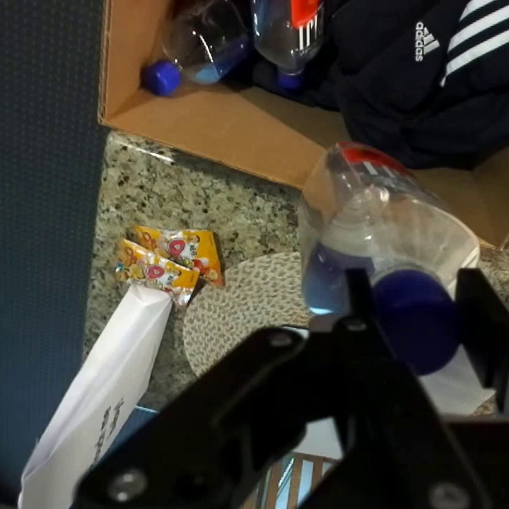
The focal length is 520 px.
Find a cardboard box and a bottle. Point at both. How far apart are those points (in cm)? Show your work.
Cardboard box: pixel (249, 129), depth ≈ 53.0 cm
Bottle: pixel (205, 36), depth ≈ 51.7 cm
Difference in the image plane ≈ 10.0 cm
Depth difference = 53.0 − 51.7 = 1.3 cm
Total distance = √(difference in the image plane² + depth difference²) = √(10.0² + 1.3²) = 10.1 cm
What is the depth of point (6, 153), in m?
1.775
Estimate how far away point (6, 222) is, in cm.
193.9
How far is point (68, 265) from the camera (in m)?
2.036
